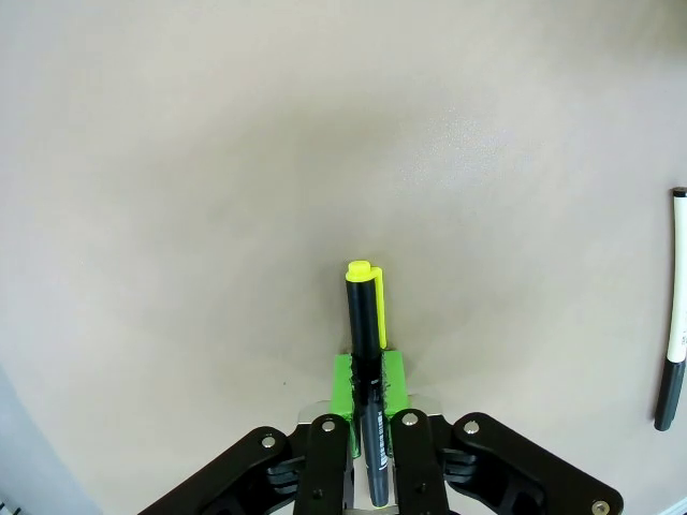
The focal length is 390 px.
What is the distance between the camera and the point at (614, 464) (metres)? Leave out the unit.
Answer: 0.170
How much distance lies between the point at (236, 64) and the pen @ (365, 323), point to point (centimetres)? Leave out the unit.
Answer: 10.6
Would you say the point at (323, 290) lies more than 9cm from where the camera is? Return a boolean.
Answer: true
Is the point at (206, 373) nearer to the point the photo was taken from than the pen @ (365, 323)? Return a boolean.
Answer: false
